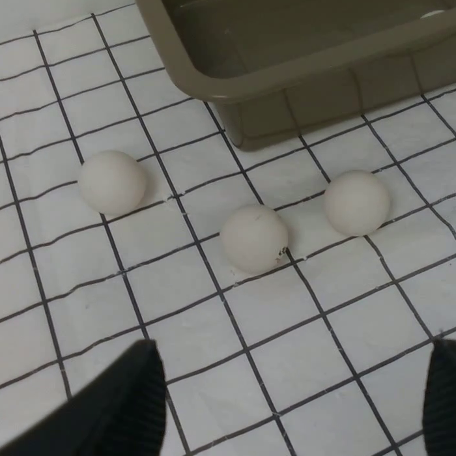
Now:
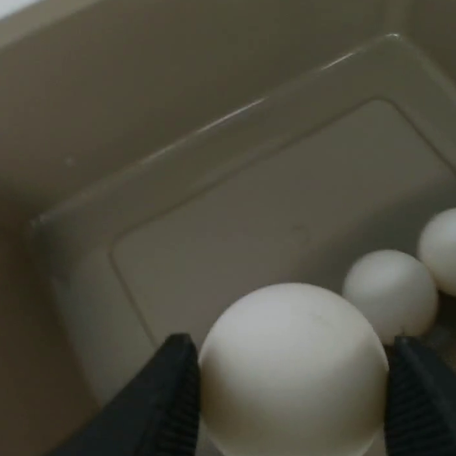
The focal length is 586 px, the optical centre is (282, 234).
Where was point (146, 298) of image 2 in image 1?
[248, 48]
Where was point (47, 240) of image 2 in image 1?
[190, 13]
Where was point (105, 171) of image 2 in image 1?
out of view
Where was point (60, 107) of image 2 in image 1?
out of view
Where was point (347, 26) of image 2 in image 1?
out of view
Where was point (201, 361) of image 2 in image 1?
on the gripper
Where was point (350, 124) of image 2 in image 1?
out of view
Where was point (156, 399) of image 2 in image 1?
on the gripper
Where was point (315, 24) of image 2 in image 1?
out of view
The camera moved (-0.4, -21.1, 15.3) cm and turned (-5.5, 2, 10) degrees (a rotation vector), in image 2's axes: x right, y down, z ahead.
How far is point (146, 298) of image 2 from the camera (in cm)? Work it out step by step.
In image 1: (248, 48)
Lens distortion: small
With the camera's turn undone = (248, 48) rotated by (5.5, -2, -10) degrees = (188, -6)
Disparity in y = -6 - 298 = -304 px
Pixels from centre = -6 - 234 = -240 px
Depth = (focal length * move down - pixels from centre * move ahead) / disparity = (586 * (-21.1) - (-240) * 15.3) / (-304) = (-12364.6 - (-3672)) / (-304) = -8692.6 / (-304) = 28.6 cm
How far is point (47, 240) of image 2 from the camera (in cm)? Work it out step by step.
In image 1: (190, 13)
Lens distortion: small
With the camera's turn undone = (190, 13) rotated by (5.5, -2, -10) degrees = (121, -33)
Disparity in y = -33 - 240 = -273 px
Pixels from centre = -33 - 234 = -267 px
Depth = (focal length * move down - pixels from centre * move ahead) / disparity = (586 * (-21.1) - (-267) * 15.3) / (-273) = (-12364.6 - (-4085.1)) / (-273) = -8279.5 / (-273) = 30.3 cm
